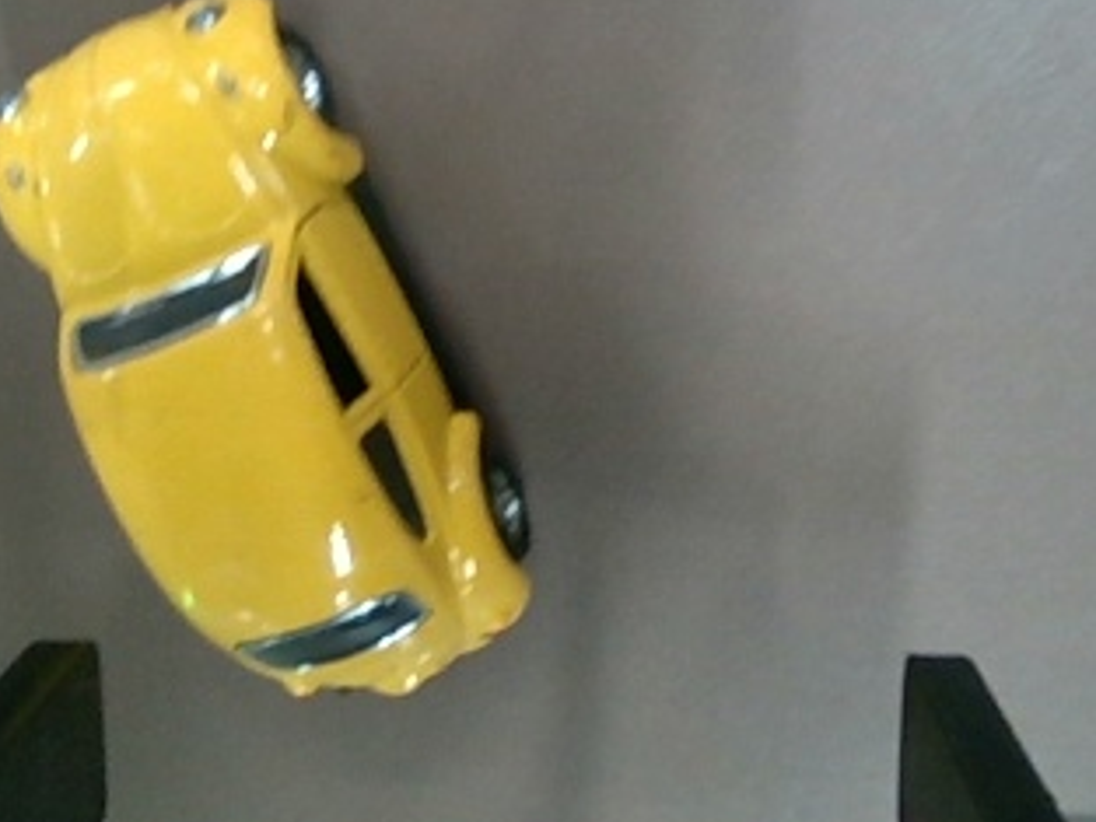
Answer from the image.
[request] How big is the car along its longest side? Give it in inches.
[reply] ~4.1 in.
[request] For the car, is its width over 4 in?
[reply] No.
